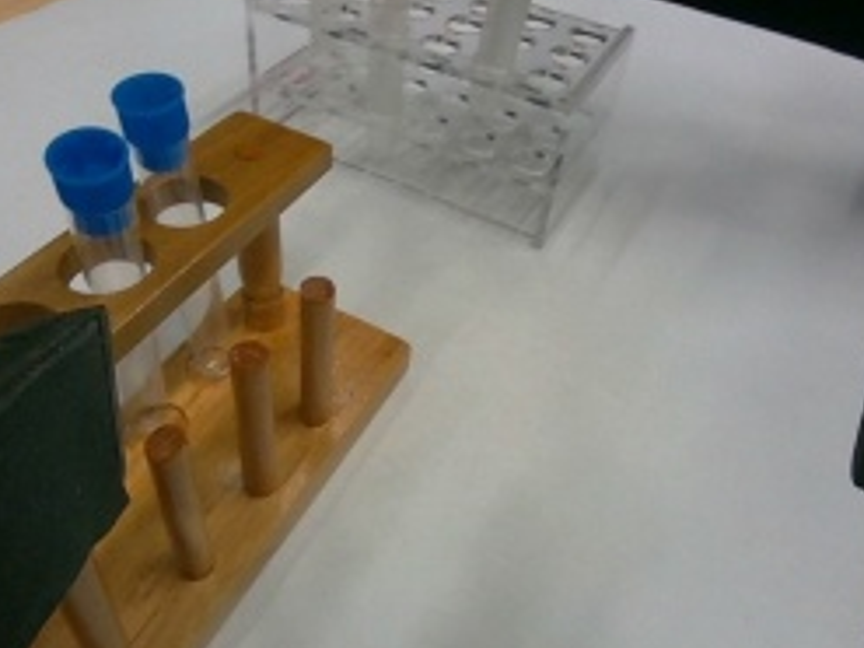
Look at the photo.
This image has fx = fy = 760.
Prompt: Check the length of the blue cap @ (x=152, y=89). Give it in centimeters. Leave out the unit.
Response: 2.2

